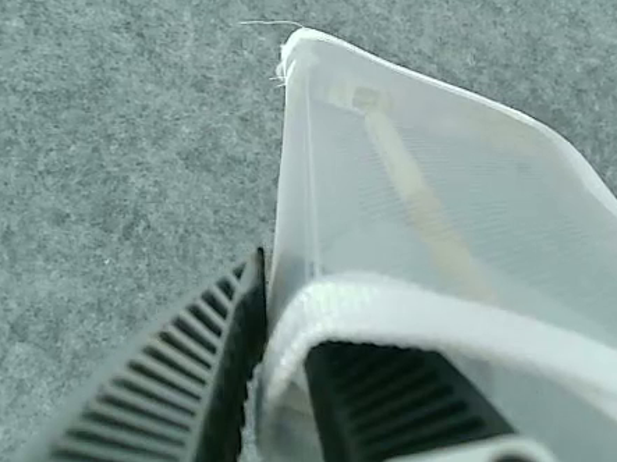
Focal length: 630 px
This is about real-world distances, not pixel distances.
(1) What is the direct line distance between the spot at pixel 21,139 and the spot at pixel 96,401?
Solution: 7.6 in
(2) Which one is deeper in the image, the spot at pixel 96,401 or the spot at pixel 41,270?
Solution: the spot at pixel 41,270
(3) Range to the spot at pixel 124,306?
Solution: 9.7 in
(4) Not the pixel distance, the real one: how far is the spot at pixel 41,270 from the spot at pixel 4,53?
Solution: 3.5 in
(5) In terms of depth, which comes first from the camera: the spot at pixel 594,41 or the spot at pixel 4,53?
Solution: the spot at pixel 4,53
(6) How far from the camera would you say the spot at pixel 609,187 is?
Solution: 11.7 in
